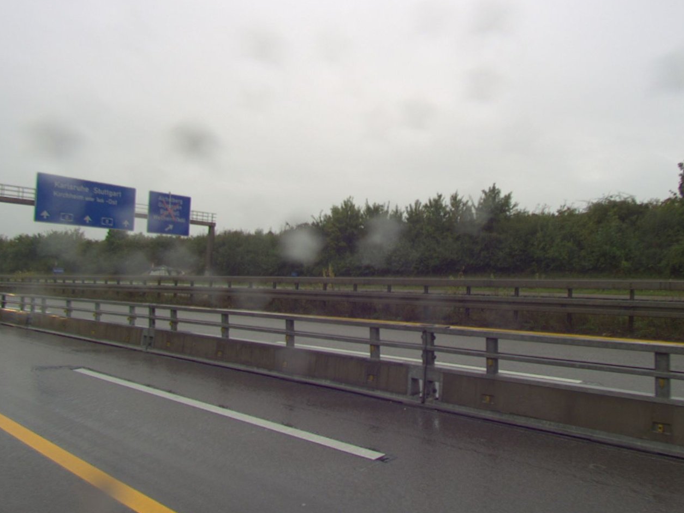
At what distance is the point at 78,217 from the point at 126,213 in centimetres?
475

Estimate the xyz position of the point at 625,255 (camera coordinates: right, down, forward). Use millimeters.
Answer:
(18019, -71, 34188)

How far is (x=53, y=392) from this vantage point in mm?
49155

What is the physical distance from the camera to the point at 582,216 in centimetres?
3745

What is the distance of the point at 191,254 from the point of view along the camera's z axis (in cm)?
7006

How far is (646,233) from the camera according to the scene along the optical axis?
34.1m

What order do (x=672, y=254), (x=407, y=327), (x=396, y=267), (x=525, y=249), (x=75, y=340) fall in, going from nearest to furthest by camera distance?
(x=75, y=340) < (x=407, y=327) < (x=672, y=254) < (x=525, y=249) < (x=396, y=267)

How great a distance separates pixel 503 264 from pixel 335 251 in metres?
18.2

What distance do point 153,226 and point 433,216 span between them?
2950 cm

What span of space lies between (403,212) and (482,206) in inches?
406

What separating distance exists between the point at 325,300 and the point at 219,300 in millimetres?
6143

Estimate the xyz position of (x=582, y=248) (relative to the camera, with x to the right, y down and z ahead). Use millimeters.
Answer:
(16473, -542, 36990)

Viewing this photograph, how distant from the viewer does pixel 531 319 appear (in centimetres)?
1281

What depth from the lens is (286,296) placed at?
18.3 m

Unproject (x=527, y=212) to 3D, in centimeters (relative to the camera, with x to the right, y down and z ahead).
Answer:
(1457, -340, 4257)

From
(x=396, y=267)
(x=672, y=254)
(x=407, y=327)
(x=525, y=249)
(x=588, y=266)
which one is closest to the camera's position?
(x=407, y=327)

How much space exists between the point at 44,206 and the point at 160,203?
1140 centimetres

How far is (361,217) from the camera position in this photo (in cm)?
5088

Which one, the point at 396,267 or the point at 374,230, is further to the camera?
the point at 374,230

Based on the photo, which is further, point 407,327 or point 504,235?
point 504,235

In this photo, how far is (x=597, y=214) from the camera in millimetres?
36957

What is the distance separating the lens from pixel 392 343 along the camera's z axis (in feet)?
34.2

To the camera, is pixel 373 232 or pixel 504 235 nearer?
pixel 504 235
